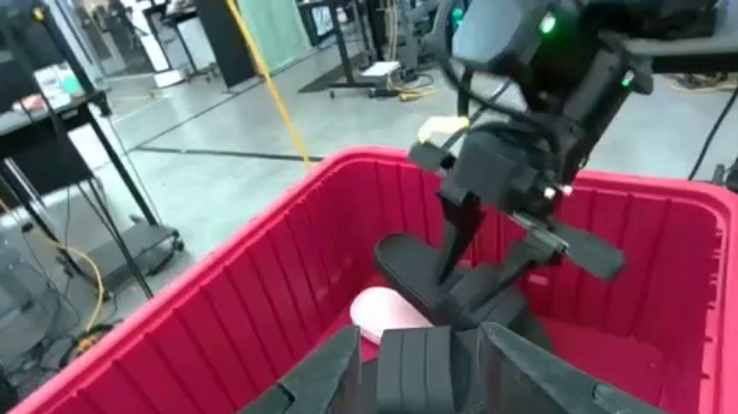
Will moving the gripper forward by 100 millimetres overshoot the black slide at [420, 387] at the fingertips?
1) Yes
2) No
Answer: 2
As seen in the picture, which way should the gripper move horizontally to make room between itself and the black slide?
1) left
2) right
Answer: 1
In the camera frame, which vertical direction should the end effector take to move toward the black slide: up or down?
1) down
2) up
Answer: 1
